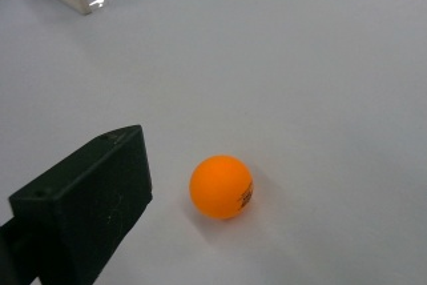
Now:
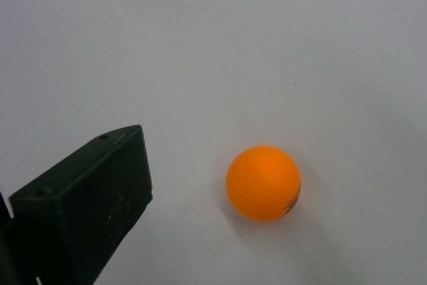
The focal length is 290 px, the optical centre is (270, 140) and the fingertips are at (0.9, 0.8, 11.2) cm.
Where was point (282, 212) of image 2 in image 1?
[238, 204]
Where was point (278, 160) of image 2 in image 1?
[231, 164]
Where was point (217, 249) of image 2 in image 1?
[187, 253]
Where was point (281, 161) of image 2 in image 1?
[234, 165]
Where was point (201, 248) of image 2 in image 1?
[173, 253]
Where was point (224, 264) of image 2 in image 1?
[194, 265]
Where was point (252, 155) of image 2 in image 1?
[208, 161]
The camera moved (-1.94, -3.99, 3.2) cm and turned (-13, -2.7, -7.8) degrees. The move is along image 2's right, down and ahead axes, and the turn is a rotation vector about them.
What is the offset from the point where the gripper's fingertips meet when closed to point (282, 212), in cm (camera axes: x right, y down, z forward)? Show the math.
In image 1: (238, 204)
Lens distortion: small
With the camera's turn undone = (238, 204) rotated by (13, 2.7, 7.8) degrees = (249, 133)
Disparity in y = 133 - 212 = -79 px
Pixels from centre = 133 - 140 = -7 px
Depth = (focal length × move down - pixels from centre × move ahead) / disparity = (290 × (-3.99) - (-7) × 3.2) / (-79) = (-1157.1 - (-22.4)) / (-79) = -1134.7 / (-79) = 14.4 cm
Right of the camera = (x - centre x) × depth / focal length = (282 - 270) × 14.4 / 290 = 0.6 cm
Down from the camera = (y - centre y) × depth / focal length = (212 - 140) × 14.4 / 290 = 3.6 cm
Offset = (right, down, depth) - fingertips = (0.6, 3.6, 14.4) - (0.9, 0.8, 11.2) = (-0.3, 2.8, 3.2) cm
If I closed now, would that point be between the fingertips? no
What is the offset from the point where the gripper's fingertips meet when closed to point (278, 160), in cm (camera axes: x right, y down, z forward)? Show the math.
In image 1: (231, 164)
Lens distortion: small
With the camera's turn undone = (231, 164) rotated by (13, 2.7, 7.8) degrees = (246, 93)
Disparity in y = 93 - 160 = -67 px
Pixels from centre = 93 - 140 = -47 px
Depth = (focal length × move down - pixels from centre × move ahead) / disparity = (290 × (-3.99) - (-47) × 3.2) / (-67) = (-1157.1 - (-150.4)) / (-67) = -1006.7 / (-67) = 15.0 cm
Right of the camera = (x - centre x) × depth / focal length = (278 - 270) × 15.0 / 290 = 0.4 cm
Down from the camera = (y - centre y) × depth / focal length = (160 - 140) × 15.0 / 290 = 1.0 cm
Offset = (right, down, depth) - fingertips = (0.4, 1.0, 15.0) - (0.9, 0.8, 11.2) = (-0.5, 0.2, 3.8) cm
If I closed now, would that point be between the fingertips? no
